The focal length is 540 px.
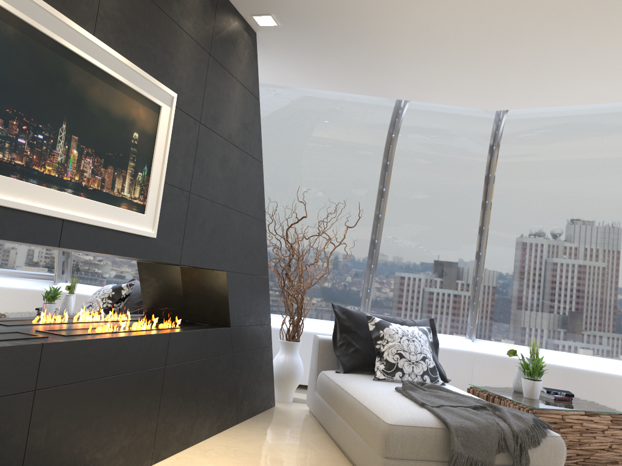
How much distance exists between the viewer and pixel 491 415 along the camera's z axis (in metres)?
3.32

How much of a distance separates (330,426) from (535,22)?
10.2 ft

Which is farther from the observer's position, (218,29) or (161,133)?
(218,29)

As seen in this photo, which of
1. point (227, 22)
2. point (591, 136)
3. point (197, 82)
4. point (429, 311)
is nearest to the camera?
point (197, 82)

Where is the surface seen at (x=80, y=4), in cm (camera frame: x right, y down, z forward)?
(-98, -97, 228)

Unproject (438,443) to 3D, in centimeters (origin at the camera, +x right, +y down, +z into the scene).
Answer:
(72, 119, 305)

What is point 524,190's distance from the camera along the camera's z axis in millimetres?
5918

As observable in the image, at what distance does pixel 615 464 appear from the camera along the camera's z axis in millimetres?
4221

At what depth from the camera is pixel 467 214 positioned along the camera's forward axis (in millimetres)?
6179

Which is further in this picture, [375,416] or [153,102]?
[375,416]

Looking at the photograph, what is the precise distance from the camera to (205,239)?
345cm

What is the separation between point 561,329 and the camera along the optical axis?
5921 mm

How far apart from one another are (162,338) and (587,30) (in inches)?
126

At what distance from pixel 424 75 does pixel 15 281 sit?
10.7ft

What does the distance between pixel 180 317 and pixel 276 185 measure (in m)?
2.83

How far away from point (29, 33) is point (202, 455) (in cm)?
254

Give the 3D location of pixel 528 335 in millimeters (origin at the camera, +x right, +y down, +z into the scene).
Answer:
(2465, 1162, 6115)

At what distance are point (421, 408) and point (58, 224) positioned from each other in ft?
7.72

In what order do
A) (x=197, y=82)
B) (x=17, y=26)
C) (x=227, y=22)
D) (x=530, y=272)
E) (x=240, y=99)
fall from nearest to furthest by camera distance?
(x=17, y=26) < (x=197, y=82) < (x=227, y=22) < (x=240, y=99) < (x=530, y=272)

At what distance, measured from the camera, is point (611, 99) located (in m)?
4.34

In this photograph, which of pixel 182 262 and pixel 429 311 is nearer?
pixel 182 262

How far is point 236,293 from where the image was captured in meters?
3.96

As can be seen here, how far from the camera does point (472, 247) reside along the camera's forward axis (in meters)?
6.25
